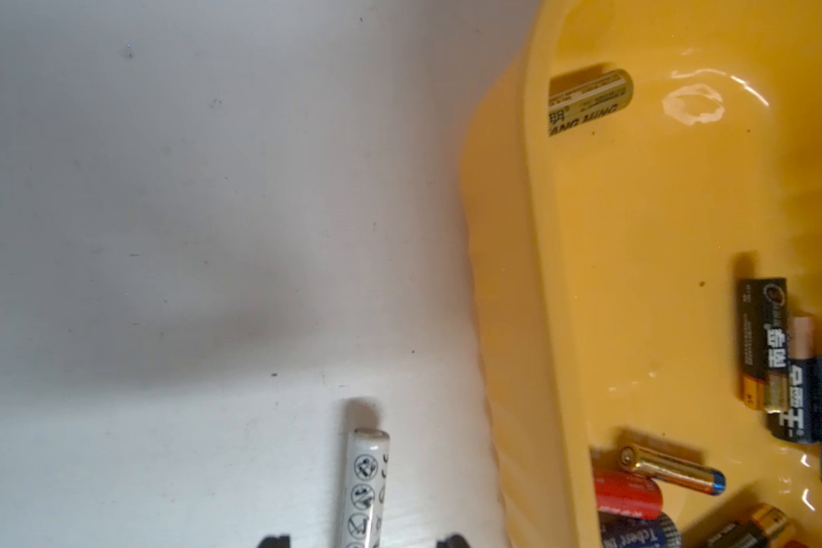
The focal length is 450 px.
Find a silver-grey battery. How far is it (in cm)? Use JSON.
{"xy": [369, 440], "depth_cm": 14.5}
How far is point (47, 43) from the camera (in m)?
0.134
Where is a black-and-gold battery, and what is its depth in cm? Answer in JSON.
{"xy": [647, 462], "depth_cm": 16.5}
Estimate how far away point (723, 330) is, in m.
0.181
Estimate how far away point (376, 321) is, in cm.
15.6
